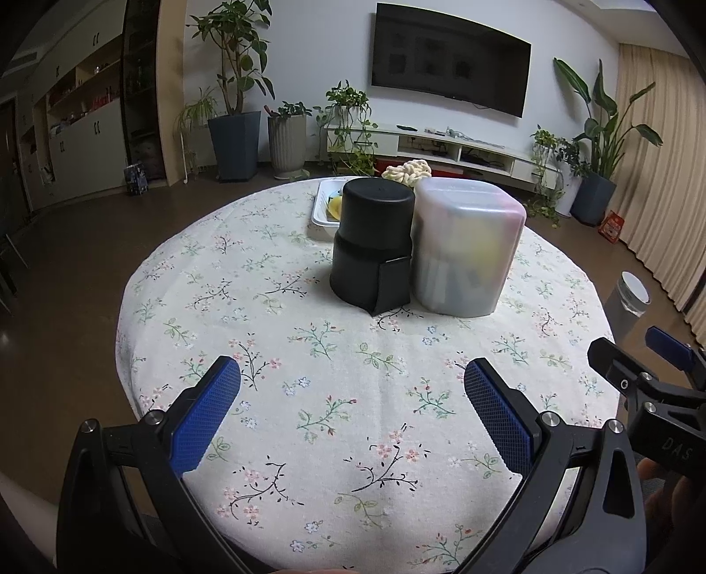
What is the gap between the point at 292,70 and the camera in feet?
5.229

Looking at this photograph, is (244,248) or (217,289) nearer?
(217,289)

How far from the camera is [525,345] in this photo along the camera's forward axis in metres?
0.243

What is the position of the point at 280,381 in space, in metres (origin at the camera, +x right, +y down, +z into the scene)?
(-0.057, 0.080, 0.205)

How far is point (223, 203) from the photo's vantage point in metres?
1.595

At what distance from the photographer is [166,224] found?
1381mm

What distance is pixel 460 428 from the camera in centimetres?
17.8

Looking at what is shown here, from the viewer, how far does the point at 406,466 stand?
15.5 cm

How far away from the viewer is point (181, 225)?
1.378 metres

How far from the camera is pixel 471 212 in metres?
0.209

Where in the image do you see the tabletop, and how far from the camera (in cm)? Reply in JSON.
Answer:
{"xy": [185, 265], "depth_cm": 31.1}

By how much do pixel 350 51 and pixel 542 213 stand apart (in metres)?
2.028

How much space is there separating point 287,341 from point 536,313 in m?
0.292

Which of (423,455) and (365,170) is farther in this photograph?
(365,170)

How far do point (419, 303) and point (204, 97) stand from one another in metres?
2.383

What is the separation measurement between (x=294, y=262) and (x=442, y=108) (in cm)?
217.1

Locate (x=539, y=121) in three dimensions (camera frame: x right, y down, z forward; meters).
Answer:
(1.712, -1.462, 1.694)
